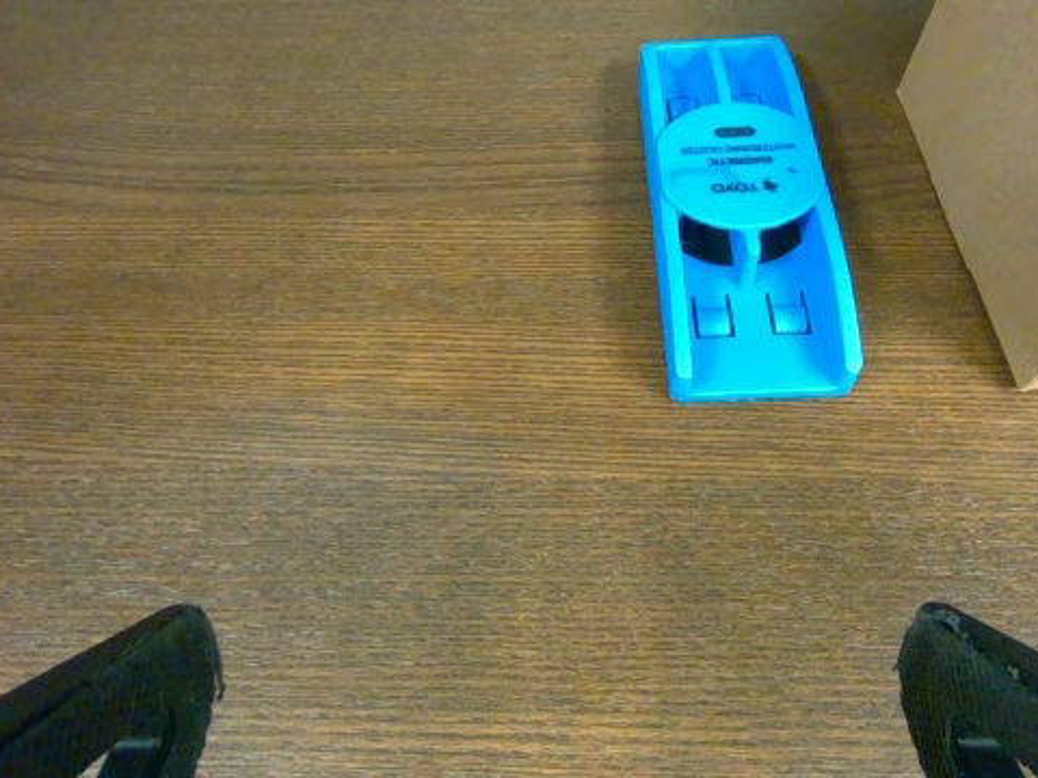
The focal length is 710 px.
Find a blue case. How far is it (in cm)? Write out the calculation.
Pixel: (762, 325)
Edges: (655, 228), (834, 210)
Size in the image = √((834 − 655)² + (228 − 210)²) = 180 px
Actual size ≈ 5.4 cm
Depth = focal length × actual size / size in the image = 710 × 5.4 / 180 = 21.3 cm
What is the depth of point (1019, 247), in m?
0.197
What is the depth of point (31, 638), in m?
0.181
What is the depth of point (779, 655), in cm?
17.2
